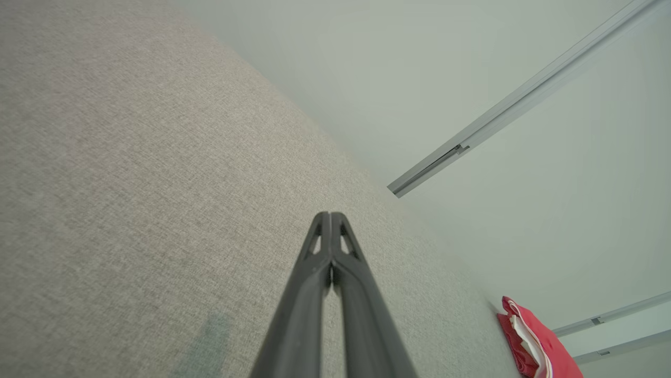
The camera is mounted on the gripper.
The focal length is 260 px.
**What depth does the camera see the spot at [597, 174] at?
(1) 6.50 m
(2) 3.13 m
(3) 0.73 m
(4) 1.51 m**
3

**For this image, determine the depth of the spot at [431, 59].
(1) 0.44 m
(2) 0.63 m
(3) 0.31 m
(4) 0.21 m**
2

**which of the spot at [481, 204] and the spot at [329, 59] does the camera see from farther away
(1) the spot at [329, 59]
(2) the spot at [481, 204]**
2

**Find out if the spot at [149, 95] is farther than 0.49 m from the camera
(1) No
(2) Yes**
1

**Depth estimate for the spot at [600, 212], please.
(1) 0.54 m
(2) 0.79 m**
2

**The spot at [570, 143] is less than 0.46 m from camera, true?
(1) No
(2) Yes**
1

